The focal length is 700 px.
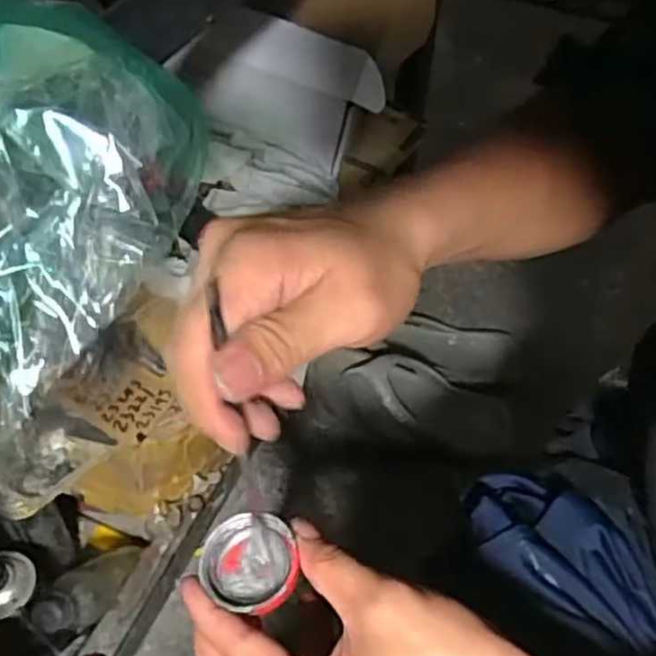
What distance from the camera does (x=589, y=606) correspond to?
0.37 metres

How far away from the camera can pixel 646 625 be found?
1.235 feet

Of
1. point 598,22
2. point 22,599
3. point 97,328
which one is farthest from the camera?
point 598,22

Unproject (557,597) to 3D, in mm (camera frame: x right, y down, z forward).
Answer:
(125, 146, 376)

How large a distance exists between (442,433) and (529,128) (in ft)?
3.33

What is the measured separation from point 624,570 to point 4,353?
34.1 centimetres

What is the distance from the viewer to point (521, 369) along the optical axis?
1044 mm

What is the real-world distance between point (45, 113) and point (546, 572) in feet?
1.10

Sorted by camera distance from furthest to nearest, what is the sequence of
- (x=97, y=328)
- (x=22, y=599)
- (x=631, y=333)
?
(x=631, y=333), (x=22, y=599), (x=97, y=328)

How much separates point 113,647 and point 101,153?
573 mm

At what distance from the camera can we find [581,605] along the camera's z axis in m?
0.37

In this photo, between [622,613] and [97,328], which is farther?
[622,613]

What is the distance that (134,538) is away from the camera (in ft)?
2.71

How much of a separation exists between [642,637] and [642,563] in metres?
0.04

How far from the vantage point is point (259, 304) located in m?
0.25

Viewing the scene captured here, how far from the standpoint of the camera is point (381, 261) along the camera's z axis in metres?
0.28

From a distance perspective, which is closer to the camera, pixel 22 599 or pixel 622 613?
pixel 622 613

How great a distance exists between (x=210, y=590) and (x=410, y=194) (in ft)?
0.66

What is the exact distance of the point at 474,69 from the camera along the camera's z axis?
1.68m

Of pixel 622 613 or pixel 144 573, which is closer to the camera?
pixel 622 613

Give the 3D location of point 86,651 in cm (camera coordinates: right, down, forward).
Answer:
(-23.7, 31.7, 68.2)

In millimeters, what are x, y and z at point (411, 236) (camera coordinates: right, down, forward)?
(36, -40, 303)

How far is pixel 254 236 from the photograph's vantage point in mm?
259
